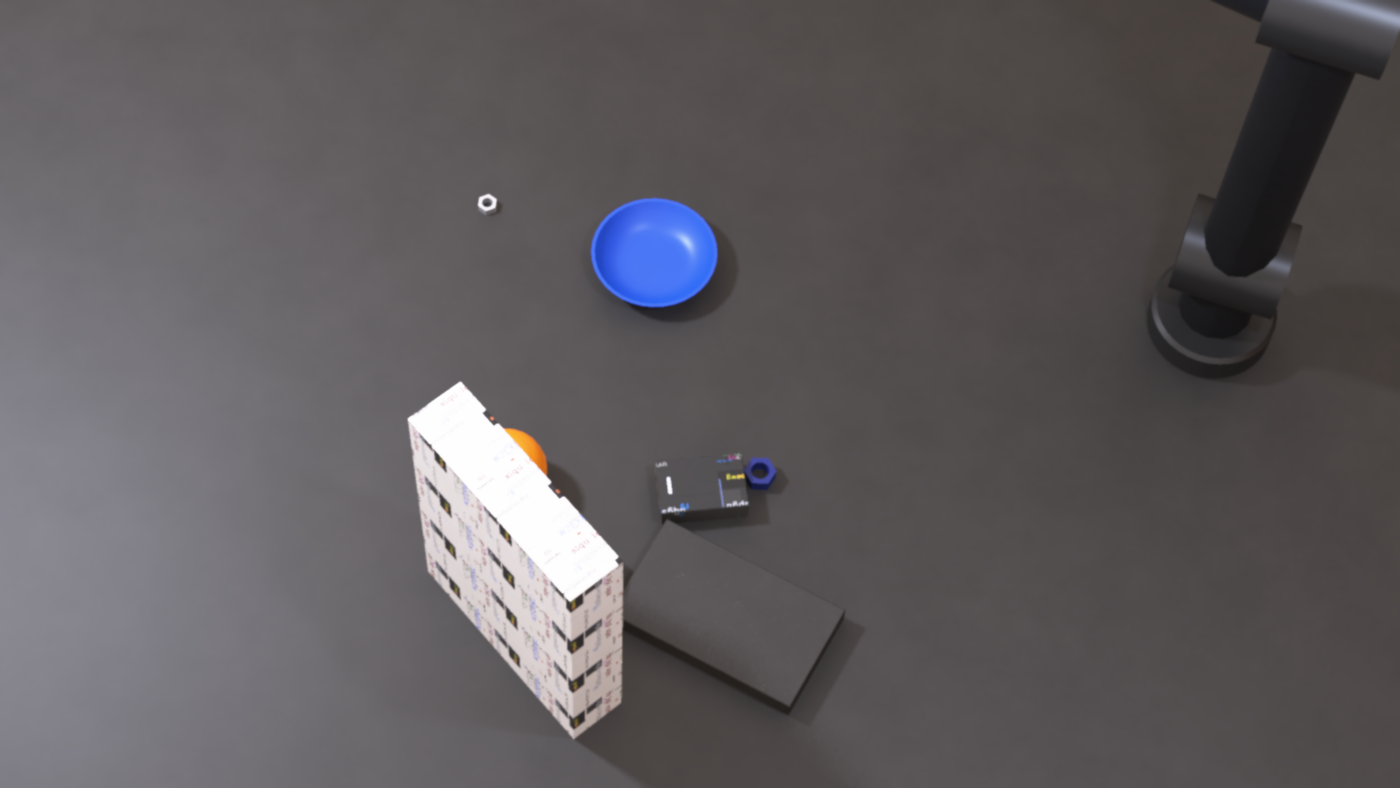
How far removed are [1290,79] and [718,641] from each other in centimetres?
69.6

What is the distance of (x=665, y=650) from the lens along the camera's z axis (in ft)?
8.142

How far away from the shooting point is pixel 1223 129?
2.759m

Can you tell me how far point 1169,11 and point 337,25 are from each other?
827 millimetres

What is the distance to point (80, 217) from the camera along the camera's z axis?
267.3 cm

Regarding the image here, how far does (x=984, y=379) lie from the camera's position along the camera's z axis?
2.621 m

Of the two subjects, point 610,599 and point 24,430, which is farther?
point 24,430

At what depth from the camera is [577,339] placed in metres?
2.628

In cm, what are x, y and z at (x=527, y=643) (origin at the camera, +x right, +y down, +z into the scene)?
(-14.5, 20.9, 237.3)

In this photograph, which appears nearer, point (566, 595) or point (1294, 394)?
point (566, 595)

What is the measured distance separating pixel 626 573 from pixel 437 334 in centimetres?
30.0

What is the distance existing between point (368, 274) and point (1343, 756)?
3.245 feet

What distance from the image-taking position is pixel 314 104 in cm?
274.1

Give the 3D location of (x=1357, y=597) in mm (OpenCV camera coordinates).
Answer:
(588, 182, 2528)

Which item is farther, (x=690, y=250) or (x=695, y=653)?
(x=690, y=250)

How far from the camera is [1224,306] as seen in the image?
2557 mm

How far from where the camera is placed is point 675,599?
2.484 metres

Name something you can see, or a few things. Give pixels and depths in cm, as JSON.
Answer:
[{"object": "nut", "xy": [763, 466], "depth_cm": 256.4}]
